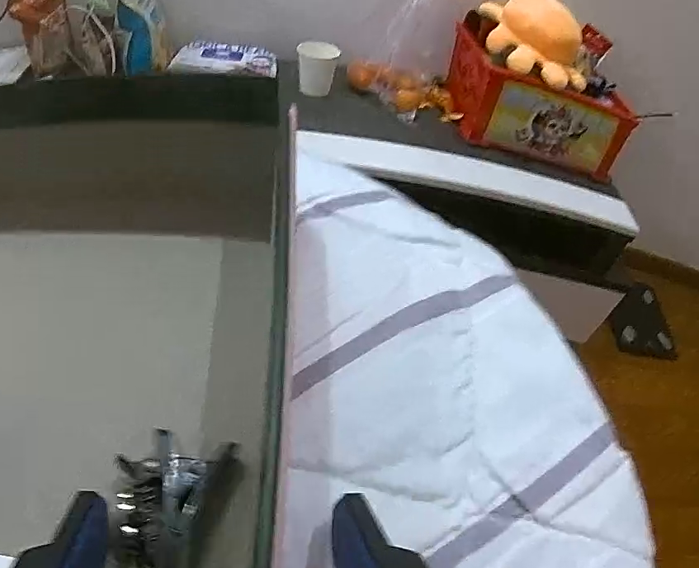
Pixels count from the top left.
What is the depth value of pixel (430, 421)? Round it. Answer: Its depth is about 15cm.
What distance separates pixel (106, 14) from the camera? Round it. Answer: About 74cm from the camera.
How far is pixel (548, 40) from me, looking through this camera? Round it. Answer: That's 75cm.
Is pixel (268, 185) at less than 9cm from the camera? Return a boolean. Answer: False
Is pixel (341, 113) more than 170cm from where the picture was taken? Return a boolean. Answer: False
